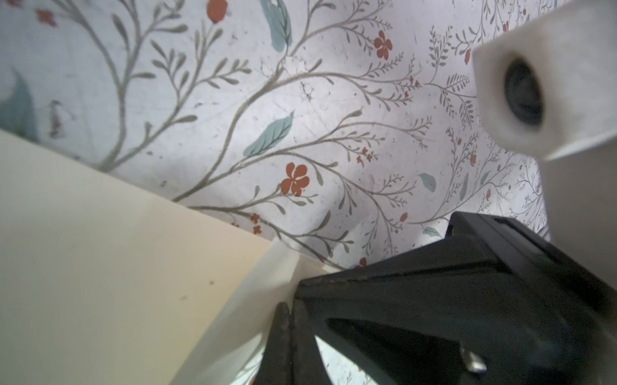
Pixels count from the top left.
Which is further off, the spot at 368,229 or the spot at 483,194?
the spot at 483,194
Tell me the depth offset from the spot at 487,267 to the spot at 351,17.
0.03m
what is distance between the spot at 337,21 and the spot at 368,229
0.11m
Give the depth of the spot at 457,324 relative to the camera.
0.07m
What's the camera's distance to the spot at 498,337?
0.06m
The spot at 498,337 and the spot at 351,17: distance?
0.13m
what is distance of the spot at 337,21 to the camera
0.10m
